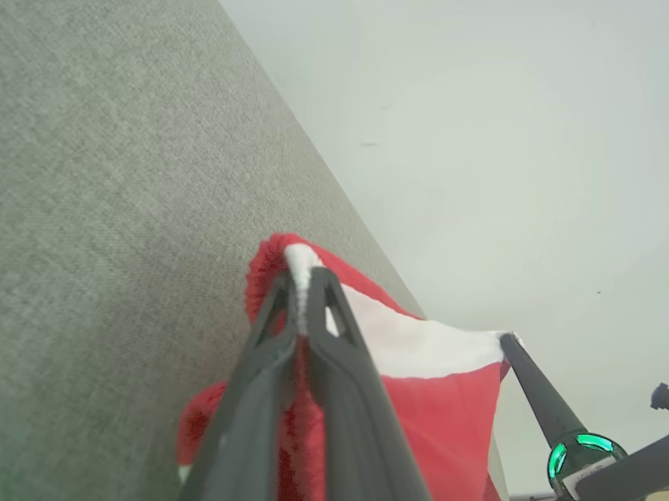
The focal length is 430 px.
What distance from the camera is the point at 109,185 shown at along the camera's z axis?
119 mm

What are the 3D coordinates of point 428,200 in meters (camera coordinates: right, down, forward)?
(0.118, -0.063, 0.558)

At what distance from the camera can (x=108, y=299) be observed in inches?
4.11

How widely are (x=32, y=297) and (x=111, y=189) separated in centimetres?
4.3

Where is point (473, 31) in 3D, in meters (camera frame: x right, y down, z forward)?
(0.136, -0.216, 0.439)

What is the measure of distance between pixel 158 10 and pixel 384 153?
36.0 centimetres

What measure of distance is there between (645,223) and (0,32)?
67.5 cm

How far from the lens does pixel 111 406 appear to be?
0.316ft

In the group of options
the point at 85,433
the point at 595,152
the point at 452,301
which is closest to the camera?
the point at 85,433

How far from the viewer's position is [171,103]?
16.8 centimetres

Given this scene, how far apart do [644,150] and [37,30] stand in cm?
59.4

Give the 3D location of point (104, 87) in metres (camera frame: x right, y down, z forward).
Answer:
(-0.073, -0.052, 0.131)

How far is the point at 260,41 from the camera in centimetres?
44.3

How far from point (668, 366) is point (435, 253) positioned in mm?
481

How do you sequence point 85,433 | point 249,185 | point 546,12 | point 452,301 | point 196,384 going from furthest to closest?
point 452,301 → point 546,12 → point 249,185 → point 196,384 → point 85,433

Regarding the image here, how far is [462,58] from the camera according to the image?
1.493 ft

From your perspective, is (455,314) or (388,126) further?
(455,314)

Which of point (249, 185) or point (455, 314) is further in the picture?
point (455, 314)

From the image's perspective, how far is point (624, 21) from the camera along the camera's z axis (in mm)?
431

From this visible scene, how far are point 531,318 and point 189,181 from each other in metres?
0.652

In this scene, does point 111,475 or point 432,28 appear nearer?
point 111,475

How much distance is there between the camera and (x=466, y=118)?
1.621ft

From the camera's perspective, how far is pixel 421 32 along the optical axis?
440 mm
